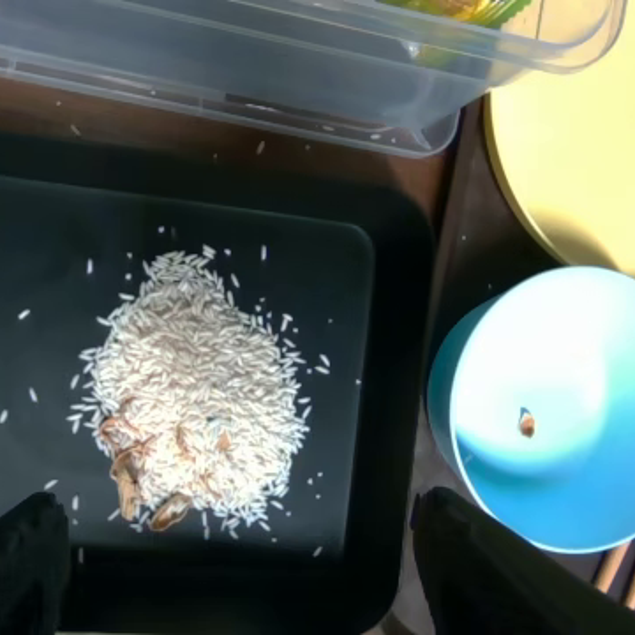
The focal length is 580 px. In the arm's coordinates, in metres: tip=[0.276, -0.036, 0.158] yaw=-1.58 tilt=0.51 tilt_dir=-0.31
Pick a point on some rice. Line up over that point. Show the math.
Rice: at (193, 367)
Spot straight below the gripper: (173, 404)
Gap right in the image ≈ 0.009 m
Gap up in the image ≈ 0.017 m
Image right, in the arm's axes = (cos(yaw), sin(yaw)) = (cos(-1.58), sin(-1.58)) = (-0.009, -1.000)
Image up, in the arm's axes = (-sin(yaw), cos(yaw)) = (1.000, -0.009)
Move = gap right × image right + gap up × image up = 0.009 × (-0.009, -1.000) + 0.017 × (1.000, -0.009) = (0.017, -0.009) m
Goal = tip + move = (0.276, -0.036) + (0.017, -0.009) = (0.293, -0.045) m
Length of the move = √(0.017² + (-0.009)²) = 0.019 m
Already lined up (within 0.02 m)? 0.019 < 0.02, so yes
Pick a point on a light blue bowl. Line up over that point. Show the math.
Light blue bowl: at (574, 351)
Spot straight below the gripper: (173, 404)
Gap right in the image ≈ 0.195 m
Gap up in the image ≈ 0.024 m
Image right, in the arm's axes = (cos(yaw), sin(yaw)) = (cos(-1.58), sin(-1.58)) = (-0.009, -1.000)
Image up, in the arm's axes = (-sin(yaw), cos(yaw)) = (1.000, -0.009)
Move = gap right × image right + gap up × image up = 0.195 × (-0.009, -1.000) + 0.024 × (1.000, -0.009) = (0.022, -0.195) m
Goal = tip + move = (0.276, -0.036) + (0.022, -0.195) = (0.298, -0.231) m
Length of the move = √(0.022² + (-0.195)²) = 0.196 m
Already lined up (within 0.02 m)? 0.196 ≥ 0.02, so no
